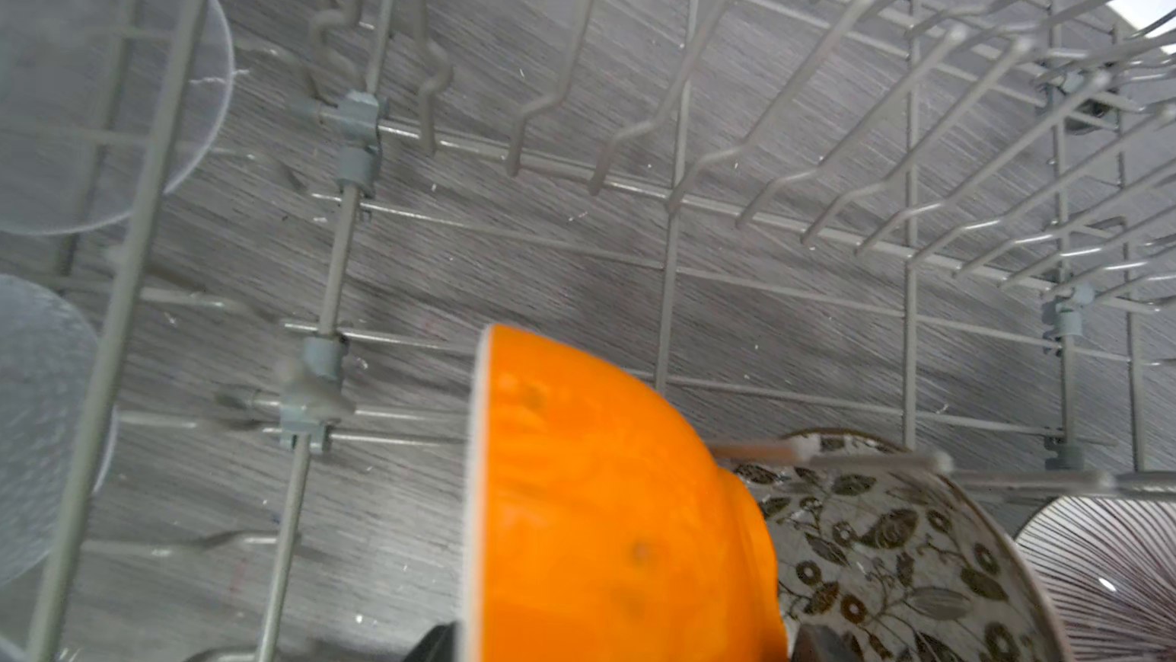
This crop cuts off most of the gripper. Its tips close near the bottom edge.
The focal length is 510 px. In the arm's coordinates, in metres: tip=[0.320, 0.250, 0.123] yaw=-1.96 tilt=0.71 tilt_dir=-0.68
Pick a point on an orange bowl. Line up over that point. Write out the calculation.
Orange bowl: pixel (611, 570)
Going straight down, the gripper lands at: (645, 649)
Gap right in the picture: about -0.010 m
Gap up in the picture: about 0.017 m
Picture right, in the arm's axes = (cos(yaw), sin(yaw)) = (cos(-1.96), sin(-1.96)) = (-0.379, -0.925)
Picture up, in the arm's axes = (-sin(yaw), cos(yaw)) = (0.925, -0.379)
Move = gap right * picture right + gap up * picture up = -0.010 * (-0.379, -0.925) + 0.017 * (0.925, -0.379) = (0.020, 0.003) m
Goal = tip + move = (0.320, 0.250) + (0.020, 0.003) = (0.340, 0.253) m
Distance to move = sqrt(0.020^2 + 0.003^2) = 0.02022 m
Lined up to begin with (within 0.02 m)? 0.02022 >= 0.02, so no
